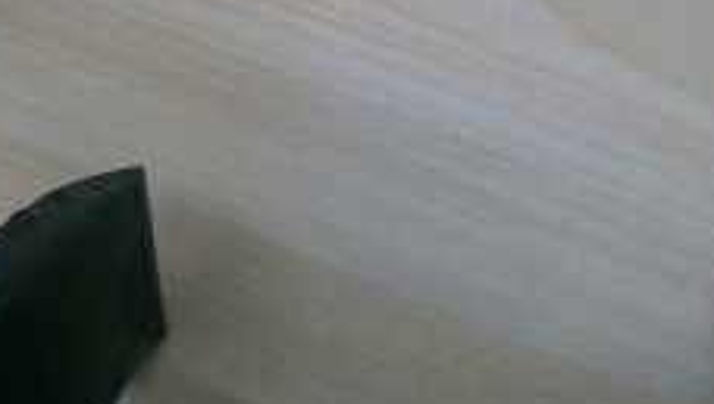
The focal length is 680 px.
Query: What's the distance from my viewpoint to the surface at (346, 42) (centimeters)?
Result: about 11.4 cm
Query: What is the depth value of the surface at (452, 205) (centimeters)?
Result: about 10.1 cm
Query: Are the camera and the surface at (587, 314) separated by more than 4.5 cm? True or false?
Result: true
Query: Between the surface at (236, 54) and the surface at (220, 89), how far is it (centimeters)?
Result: about 0.7 cm
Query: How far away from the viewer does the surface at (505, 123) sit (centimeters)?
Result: about 10.6 cm
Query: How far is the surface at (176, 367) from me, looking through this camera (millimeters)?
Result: about 96 mm
